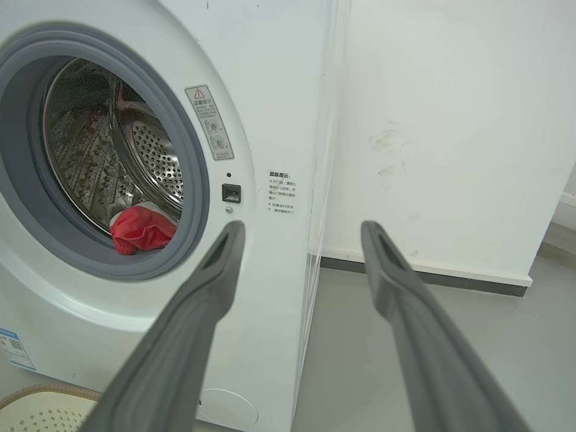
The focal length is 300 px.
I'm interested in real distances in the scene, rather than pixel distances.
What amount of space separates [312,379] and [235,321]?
0.361 m

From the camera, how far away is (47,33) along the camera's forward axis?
32.6cm

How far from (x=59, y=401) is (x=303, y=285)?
45.1 cm

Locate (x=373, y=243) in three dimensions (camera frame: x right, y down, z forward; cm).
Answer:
(2.8, 0.9, 9.7)

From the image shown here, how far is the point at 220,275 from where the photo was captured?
0.086 metres

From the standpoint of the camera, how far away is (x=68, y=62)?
0.418 m

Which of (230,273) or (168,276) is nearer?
(230,273)

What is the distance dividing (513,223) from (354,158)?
525 millimetres

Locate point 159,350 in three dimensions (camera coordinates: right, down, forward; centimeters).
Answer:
(-2.7, 2.9, 6.4)

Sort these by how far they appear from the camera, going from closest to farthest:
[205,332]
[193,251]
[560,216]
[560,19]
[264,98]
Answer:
1. [205,332]
2. [264,98]
3. [193,251]
4. [560,19]
5. [560,216]

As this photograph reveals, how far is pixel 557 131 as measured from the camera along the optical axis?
2.449ft

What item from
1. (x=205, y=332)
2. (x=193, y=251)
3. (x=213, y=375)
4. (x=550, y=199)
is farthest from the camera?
(x=550, y=199)

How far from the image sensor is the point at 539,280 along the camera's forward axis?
1.042 metres

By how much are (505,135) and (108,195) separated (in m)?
1.060

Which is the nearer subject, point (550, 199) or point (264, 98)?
point (264, 98)

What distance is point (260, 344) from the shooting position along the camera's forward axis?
1.405 ft

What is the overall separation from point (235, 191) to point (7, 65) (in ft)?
1.049

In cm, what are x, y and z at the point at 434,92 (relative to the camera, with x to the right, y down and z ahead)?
(39.8, -33.6, 77.8)

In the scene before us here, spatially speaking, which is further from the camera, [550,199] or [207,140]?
[550,199]

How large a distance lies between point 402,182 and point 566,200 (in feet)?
3.125

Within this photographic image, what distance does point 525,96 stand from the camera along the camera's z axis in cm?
73.1

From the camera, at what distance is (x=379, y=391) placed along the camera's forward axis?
0.648 metres

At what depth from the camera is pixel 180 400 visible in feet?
0.196
